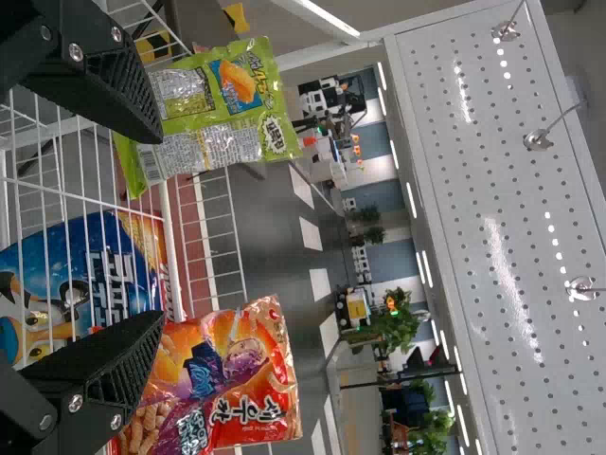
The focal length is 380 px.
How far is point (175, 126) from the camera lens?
0.44m

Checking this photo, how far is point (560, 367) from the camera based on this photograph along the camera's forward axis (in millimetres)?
403

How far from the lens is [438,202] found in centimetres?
45.1

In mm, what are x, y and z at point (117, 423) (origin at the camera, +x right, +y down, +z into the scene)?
(-60, 63, 117)

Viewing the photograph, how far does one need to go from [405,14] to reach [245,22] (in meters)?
0.90

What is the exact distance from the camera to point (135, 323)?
0.15 metres

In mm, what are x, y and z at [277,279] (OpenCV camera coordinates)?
(-328, 604, 4193)

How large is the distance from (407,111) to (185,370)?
1.297 ft

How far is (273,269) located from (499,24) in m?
3.77

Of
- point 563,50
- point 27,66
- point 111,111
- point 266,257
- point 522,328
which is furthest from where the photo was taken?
point 266,257

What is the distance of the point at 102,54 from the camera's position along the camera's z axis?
113mm

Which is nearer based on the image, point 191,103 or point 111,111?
point 111,111

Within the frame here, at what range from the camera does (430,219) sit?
17.72 inches

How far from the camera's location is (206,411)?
0.38 meters

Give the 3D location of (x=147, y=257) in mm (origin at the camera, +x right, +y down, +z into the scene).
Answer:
(-206, 41, 480)

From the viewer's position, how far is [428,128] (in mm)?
464

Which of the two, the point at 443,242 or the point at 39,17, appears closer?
the point at 39,17

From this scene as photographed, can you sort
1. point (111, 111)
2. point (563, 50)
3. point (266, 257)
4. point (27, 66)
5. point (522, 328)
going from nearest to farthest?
1. point (27, 66)
2. point (111, 111)
3. point (522, 328)
4. point (563, 50)
5. point (266, 257)

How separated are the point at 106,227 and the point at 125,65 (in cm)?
38.5

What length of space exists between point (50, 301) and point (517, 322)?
534mm

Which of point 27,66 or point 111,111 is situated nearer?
point 27,66

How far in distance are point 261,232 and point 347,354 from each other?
3.61 m

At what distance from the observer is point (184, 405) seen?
0.36 m
